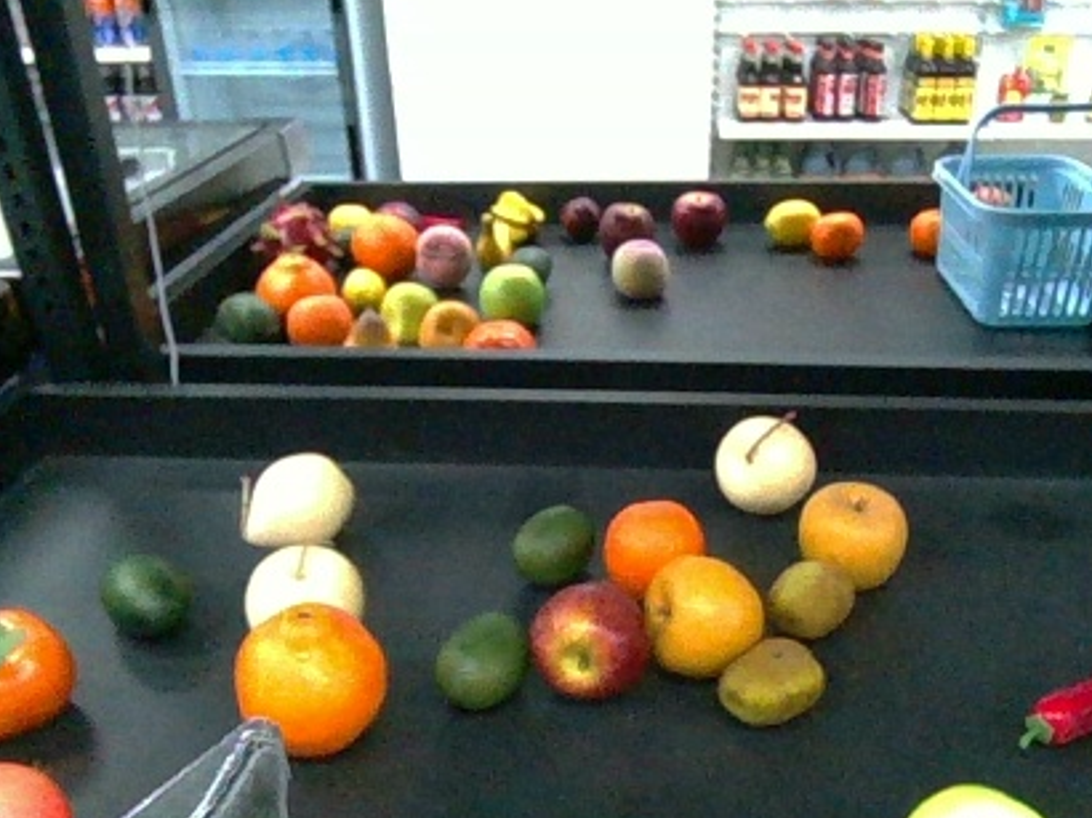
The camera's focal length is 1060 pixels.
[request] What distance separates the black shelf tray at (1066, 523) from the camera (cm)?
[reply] ~92.3 cm.
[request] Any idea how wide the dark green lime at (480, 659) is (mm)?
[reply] ~59 mm.
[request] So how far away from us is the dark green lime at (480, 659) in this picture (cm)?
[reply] ~70.7 cm.
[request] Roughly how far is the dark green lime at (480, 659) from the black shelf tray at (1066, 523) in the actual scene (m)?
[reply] ~0.536 m.
